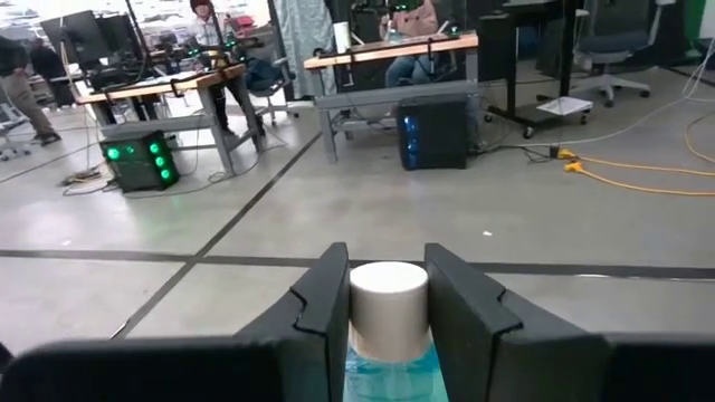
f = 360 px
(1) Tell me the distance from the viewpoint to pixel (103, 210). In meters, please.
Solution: About 2.956 m.
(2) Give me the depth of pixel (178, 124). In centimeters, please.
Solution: About 305.2 cm.
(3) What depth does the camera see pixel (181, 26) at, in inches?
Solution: About 131.9 in.
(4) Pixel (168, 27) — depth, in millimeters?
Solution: About 3386 mm.
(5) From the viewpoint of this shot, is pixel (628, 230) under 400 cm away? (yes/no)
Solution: Yes.
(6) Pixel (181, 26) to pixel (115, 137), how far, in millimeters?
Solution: About 1202 mm.
